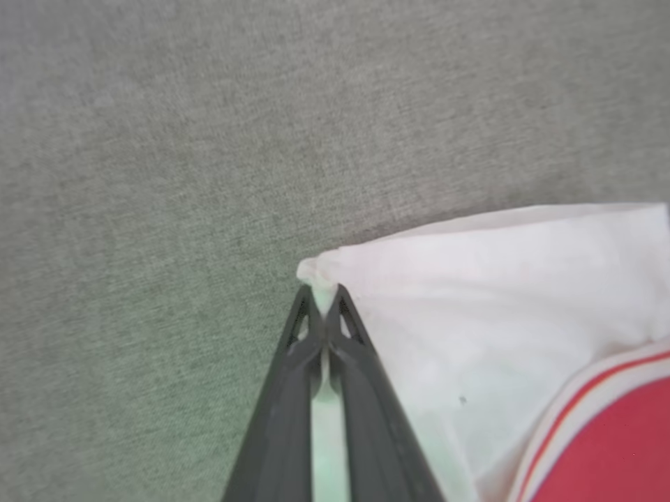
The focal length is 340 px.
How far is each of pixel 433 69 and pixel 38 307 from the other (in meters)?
0.160

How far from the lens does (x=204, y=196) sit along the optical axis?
114mm

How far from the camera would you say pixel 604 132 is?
133 millimetres

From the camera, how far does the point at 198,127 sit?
115mm

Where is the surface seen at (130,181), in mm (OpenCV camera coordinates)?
(-68, -23, 112)

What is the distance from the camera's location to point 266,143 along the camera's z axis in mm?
117

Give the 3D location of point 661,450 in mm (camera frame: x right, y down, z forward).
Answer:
(132, 80, 128)

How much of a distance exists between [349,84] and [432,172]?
0.140ft

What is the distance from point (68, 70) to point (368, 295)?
0.126 m

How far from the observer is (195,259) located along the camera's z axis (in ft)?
0.373

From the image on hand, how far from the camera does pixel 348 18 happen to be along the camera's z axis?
123mm

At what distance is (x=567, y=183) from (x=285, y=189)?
10.6 cm

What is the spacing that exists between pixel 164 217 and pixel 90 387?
0.208 ft

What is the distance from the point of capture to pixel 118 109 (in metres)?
0.112

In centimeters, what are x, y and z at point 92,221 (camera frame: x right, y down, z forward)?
(-8.0, -1.0, 11.0)

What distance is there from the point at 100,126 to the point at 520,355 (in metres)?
0.165

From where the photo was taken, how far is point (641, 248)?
0.130 m

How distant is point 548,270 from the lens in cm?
12.5
